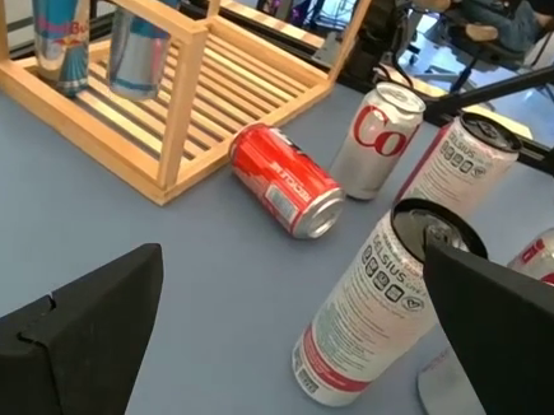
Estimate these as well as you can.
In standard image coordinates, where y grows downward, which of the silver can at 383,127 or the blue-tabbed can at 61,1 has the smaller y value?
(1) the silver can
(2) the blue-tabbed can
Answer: (2)
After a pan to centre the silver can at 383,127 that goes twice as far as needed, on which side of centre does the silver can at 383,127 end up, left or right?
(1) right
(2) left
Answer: (2)
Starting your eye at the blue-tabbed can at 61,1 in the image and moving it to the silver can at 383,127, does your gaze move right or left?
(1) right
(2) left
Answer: (1)
